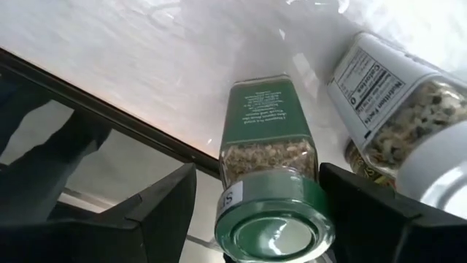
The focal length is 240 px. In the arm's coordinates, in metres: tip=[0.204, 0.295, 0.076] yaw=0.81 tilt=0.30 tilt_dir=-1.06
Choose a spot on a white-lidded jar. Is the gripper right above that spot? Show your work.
White-lidded jar: at (408, 125)
Spot straight below the gripper: (260, 173)
Offset right in the image ≈ 0.051 m
Offset up in the image ≈ 0.032 m
Image right, in the arm's axes = (cos(yaw), sin(yaw)) = (cos(0.81), sin(0.81)) = (0.689, 0.724)
Image up, in the arm's axes = (-sin(yaw), cos(yaw)) = (-0.724, 0.689)
Move = offset right · image right + offset up · image up = 0.051 · (0.689, 0.724) + 0.032 · (-0.724, 0.689) = (0.012, 0.059) m
Target = tip + move = (0.204, 0.295) + (0.012, 0.059) = (0.216, 0.354) m
Length of the move = √(0.012² + 0.059²) = 0.060 m
Lined up (within 0.02 m)? 0.060 ≥ 0.02, so no
